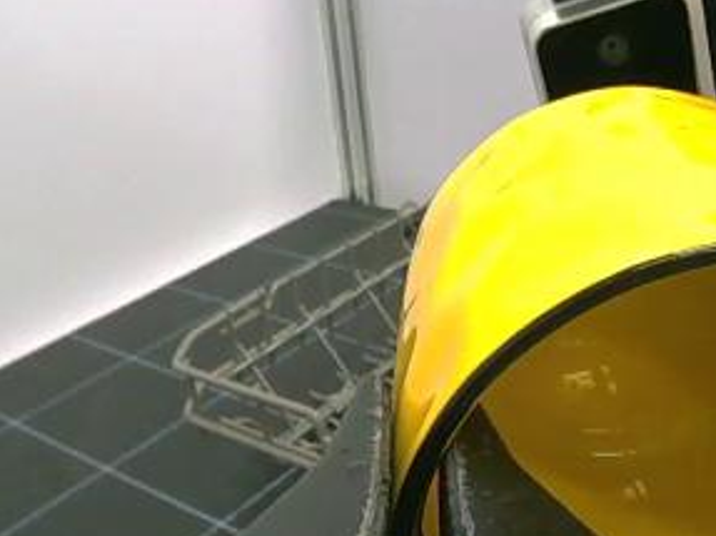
point 310,405 depth estimate ... 662 millimeters.
true distance point 198,95 to point 462,342 ... 835 millimeters.
point 248,198 distance to camera ... 983 millimeters.
point 397,502 depth estimate ... 111 millimeters.
